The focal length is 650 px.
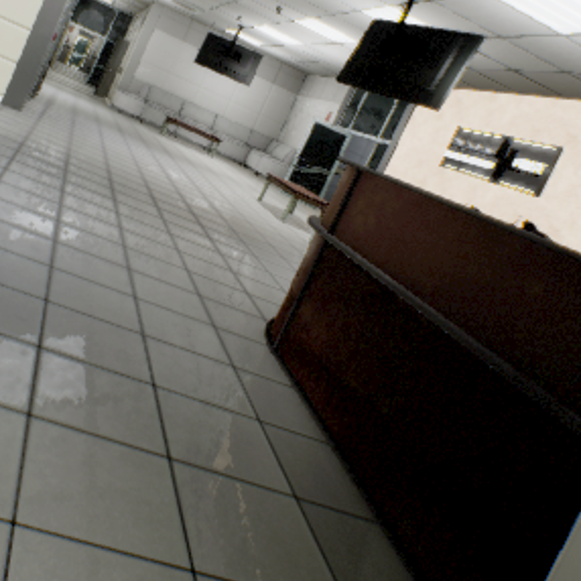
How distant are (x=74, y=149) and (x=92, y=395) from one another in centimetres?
588

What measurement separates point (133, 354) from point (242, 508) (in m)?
0.95

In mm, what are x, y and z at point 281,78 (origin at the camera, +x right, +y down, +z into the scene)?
(-291, -6424, 18829)

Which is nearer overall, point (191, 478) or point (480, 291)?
point (191, 478)

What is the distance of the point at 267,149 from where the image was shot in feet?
62.6

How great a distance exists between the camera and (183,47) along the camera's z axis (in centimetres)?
1762

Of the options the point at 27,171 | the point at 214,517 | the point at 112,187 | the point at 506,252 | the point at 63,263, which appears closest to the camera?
the point at 214,517

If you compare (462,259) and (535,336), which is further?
(462,259)

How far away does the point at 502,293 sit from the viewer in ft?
8.09

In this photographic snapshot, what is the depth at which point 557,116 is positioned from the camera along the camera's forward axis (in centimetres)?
942

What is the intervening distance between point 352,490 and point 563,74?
7006mm

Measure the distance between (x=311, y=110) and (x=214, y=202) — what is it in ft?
32.3

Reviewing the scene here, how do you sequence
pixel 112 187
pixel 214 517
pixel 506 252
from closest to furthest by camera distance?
pixel 214 517
pixel 506 252
pixel 112 187

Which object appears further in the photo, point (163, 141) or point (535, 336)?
point (163, 141)

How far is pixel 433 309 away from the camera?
2.76 meters

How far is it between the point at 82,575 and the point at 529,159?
9.19m

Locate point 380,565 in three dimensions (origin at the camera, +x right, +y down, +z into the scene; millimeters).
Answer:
(270, 868, 2432)

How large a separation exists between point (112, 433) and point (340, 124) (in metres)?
14.5

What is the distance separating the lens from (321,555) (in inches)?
90.4

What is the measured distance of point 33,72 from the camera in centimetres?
836

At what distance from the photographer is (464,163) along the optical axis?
35.7ft

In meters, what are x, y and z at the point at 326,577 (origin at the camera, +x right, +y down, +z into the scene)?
(0.08, 0.83, 2.20)

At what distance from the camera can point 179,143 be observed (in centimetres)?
1651
